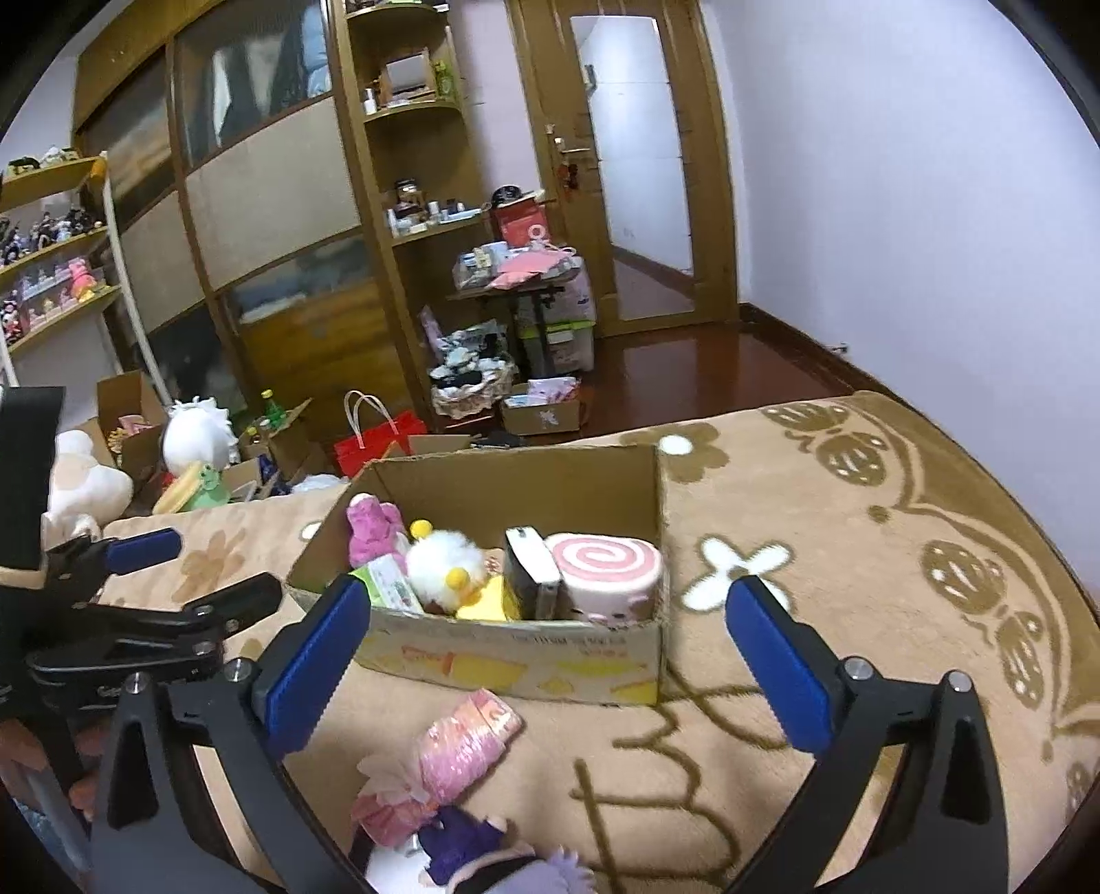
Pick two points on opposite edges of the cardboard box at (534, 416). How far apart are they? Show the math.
Actual span ≈ 24.2 cm
Endpoints: (502, 419), (580, 414)
Apparent span = √((580 - 502)² + (419 - 414)²) = 78 px
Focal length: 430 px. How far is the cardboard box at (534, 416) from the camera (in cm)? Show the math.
Depth = focal length · actual span / apparent span = 430 · 24.2 / 78 = 133.4 cm
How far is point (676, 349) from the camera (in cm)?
182.7
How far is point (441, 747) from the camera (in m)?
0.213
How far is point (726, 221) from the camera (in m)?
1.713
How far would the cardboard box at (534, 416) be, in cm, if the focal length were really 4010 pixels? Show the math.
Depth = focal length · actual span / apparent span = 4010 · 24.2 / 78 = 1244.1 cm
